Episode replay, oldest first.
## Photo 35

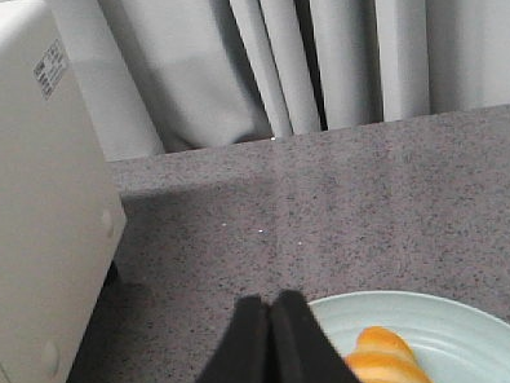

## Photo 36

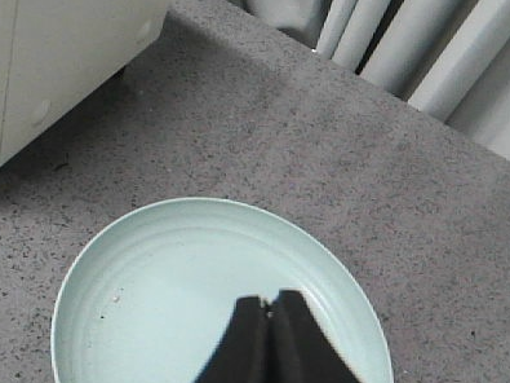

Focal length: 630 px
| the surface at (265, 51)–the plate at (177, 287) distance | 11.9 inches |
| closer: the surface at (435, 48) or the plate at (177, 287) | the plate at (177, 287) |
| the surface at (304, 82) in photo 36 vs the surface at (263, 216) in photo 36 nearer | the surface at (263, 216) in photo 36 |
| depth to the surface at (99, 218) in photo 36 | 16.6 inches |
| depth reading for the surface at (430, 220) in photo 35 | 18.7 inches |
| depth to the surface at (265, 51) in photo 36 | 24.4 inches |
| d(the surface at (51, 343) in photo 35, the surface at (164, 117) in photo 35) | 14.4 inches |
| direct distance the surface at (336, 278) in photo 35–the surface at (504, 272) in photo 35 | 4.4 inches |
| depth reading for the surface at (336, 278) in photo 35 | 17.4 inches |
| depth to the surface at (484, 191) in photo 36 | 23.4 inches |
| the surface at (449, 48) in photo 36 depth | 23.9 inches |
